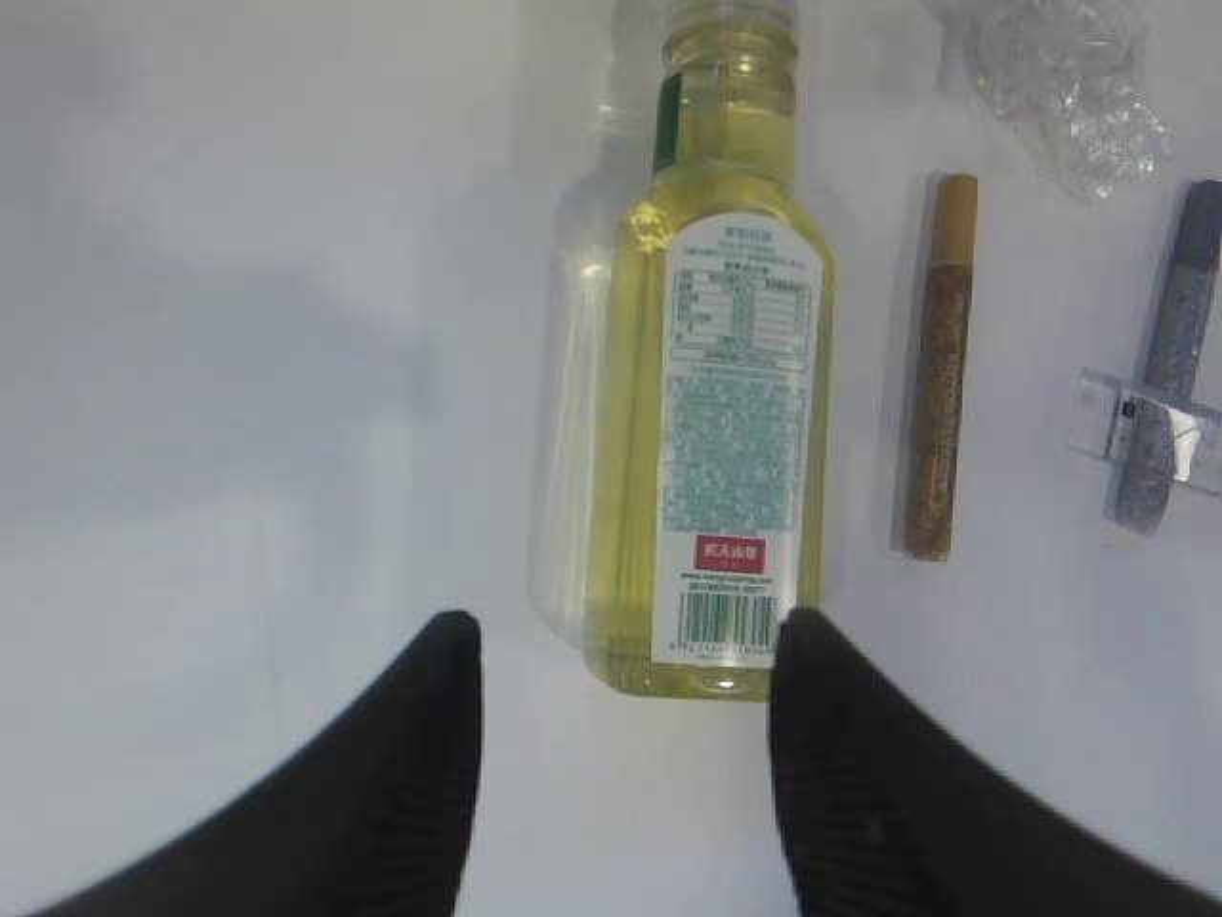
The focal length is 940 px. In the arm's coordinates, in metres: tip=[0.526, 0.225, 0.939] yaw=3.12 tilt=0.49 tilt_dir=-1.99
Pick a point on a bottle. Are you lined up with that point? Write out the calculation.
Bottle: at (722, 381)
Where the gripper would land: (507, 573)
Error right in the image ~ 0.048 m
Error up in the image ~ 0.053 m
Image right, in the arm's axes = (cos(yaw), sin(yaw)) = (cos(3.12), sin(3.12)) = (-1.000, 0.022)
Image up, in the arm's axes = (-sin(yaw), cos(yaw)) = (-0.022, -1.000)
Move = error right * image right + error up * image up = 0.048 * (-1.000, 0.022) + 0.053 * (-0.022, -1.000) = (-0.049, -0.052) m
Target = tip + move = (0.526, 0.225) + (-0.049, -0.052) = (0.477, 0.173) m
Length of the move = sqrt((-0.049)**2 + (-0.052)**2) = 0.071 m
Lined up (within 0.02 m)? 0.071 >= 0.02, so no
